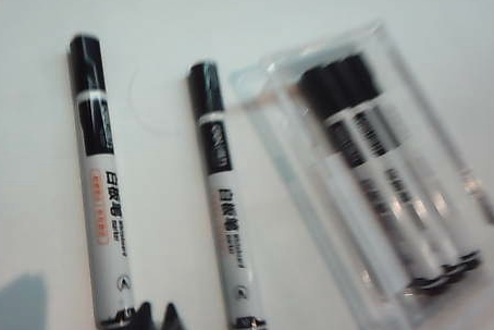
To line the marker seen at x=246, y=325 up with the gripper, the robot's other arm would have to move it in this image to the left.
Vertical direction of the marker seen at x=246, y=325 from the black cap seen at x=206, y=92 in the frame: down
